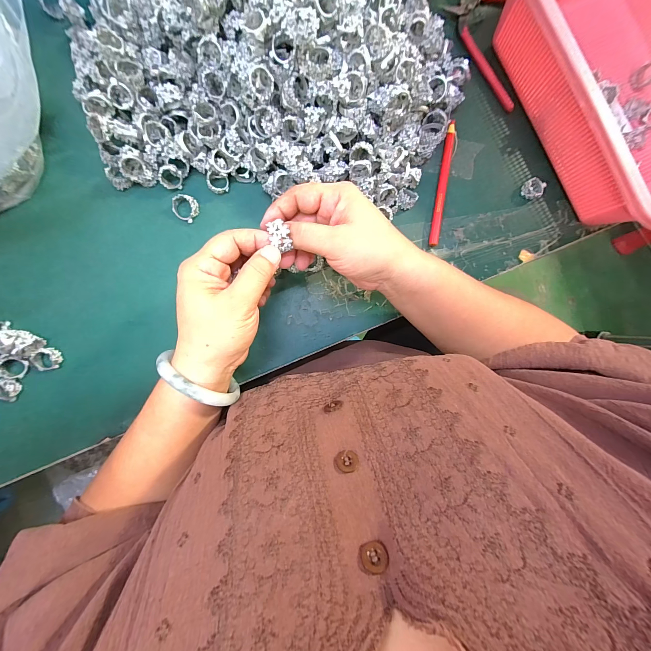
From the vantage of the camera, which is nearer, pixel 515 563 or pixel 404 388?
pixel 515 563

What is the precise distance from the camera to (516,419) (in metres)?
0.171

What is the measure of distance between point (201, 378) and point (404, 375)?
145mm

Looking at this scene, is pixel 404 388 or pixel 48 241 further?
pixel 48 241

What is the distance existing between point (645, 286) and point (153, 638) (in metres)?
1.668

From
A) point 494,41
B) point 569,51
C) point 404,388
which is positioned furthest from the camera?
point 494,41

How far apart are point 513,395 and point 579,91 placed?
0.275 metres

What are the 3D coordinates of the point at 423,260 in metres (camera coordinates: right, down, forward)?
(0.075, -0.050, 0.223)

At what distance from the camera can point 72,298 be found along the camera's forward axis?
0.957 ft

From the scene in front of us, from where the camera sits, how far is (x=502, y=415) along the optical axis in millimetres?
173

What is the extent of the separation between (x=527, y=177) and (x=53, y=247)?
51.5 cm

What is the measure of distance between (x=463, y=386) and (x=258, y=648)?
16.7cm

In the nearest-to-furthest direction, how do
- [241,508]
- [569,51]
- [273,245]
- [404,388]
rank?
[241,508] < [404,388] < [273,245] < [569,51]

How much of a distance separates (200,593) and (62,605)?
108 mm

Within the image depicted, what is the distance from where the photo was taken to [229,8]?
0.254 meters

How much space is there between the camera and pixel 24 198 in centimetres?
29.2

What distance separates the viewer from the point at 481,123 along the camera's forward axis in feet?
1.083

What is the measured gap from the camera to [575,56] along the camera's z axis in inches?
9.63

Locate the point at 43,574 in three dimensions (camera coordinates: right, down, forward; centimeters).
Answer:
(-18.1, 16.0, 18.6)

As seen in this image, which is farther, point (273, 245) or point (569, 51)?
point (569, 51)

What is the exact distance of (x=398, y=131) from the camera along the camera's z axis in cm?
28.7

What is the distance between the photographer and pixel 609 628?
106 millimetres

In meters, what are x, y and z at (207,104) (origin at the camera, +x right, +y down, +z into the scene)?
(-0.110, -0.206, 0.270)
